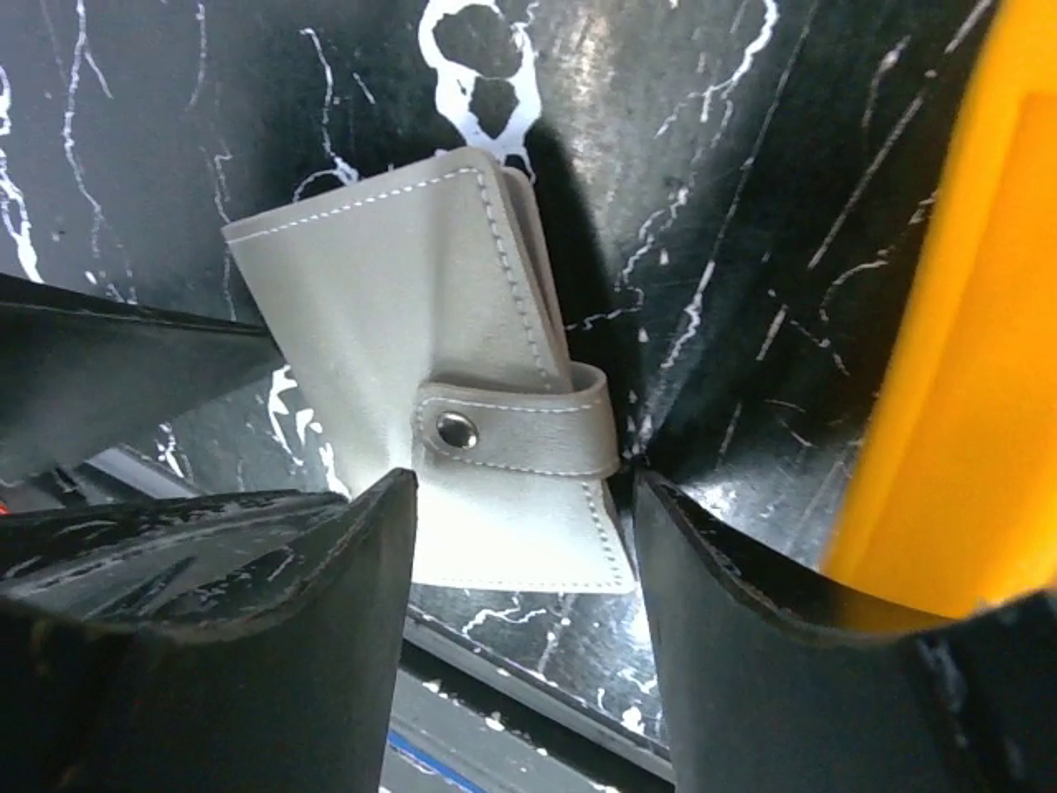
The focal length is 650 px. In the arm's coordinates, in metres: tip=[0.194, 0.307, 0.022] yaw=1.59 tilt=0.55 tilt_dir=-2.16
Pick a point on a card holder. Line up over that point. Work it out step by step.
Card holder: pixel (402, 284)
Where the gripper would land: (527, 487)
Error right in the picture ≈ -0.023 m
Error up in the picture ≈ 0.047 m
Picture right, in the arm's axes = (cos(yaw), sin(yaw)) = (cos(1.59), sin(1.59)) = (-0.019, 1.000)
Picture up, in the arm's axes = (-sin(yaw), cos(yaw)) = (-1.000, -0.019)
Move = error right × picture right + error up × picture up = -0.023 × (-0.019, 1.000) + 0.047 × (-1.000, -0.019) = (-0.047, -0.024) m
Goal = tip + move = (0.194, 0.307) + (-0.047, -0.024) = (0.147, 0.283) m
Distance to move = √((-0.047)² + (-0.024)²) = 0.053 m
Lined up before moving (within 0.02 m)? 0.053 ≥ 0.02, so no
